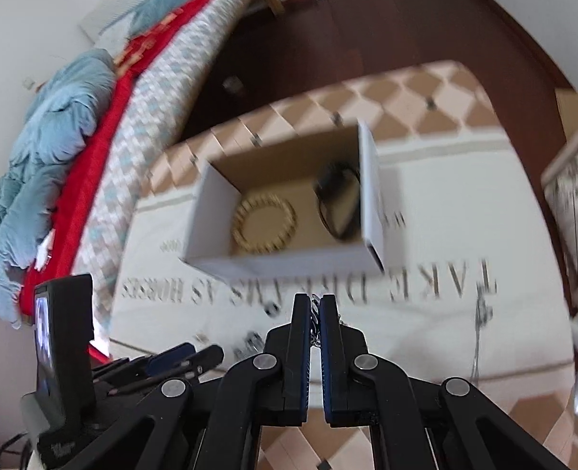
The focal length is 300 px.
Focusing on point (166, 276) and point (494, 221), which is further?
point (166, 276)

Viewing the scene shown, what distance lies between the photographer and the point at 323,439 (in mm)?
214

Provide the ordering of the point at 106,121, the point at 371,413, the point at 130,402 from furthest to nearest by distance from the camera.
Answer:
the point at 106,121 → the point at 130,402 → the point at 371,413

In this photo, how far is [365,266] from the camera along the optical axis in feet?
0.792

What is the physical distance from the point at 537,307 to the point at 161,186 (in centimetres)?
53.7

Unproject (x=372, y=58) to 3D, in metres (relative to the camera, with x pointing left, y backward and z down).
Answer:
(-0.335, -1.040, -0.735)

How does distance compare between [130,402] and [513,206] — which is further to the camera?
[513,206]

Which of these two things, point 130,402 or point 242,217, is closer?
point 130,402

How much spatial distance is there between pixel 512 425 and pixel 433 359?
0.607 ft

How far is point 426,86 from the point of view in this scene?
1.030 ft

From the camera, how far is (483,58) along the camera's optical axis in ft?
2.643

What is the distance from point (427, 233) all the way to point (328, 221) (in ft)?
0.324

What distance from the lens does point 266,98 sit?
121.0 centimetres

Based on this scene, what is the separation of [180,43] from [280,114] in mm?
695

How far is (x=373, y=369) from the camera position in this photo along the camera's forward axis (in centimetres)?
7.2

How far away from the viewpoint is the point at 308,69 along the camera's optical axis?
1.181 m

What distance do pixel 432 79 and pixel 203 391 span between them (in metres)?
0.404

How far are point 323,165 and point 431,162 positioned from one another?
0.114 meters

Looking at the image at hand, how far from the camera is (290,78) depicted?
1.203 m

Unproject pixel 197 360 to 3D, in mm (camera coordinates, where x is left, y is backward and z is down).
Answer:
(75, -213, 100)

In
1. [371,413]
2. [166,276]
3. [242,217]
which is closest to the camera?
[371,413]

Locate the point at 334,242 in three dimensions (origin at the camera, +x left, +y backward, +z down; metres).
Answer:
(-0.044, -0.287, 0.007)

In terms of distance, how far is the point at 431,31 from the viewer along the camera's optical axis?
3.206 ft
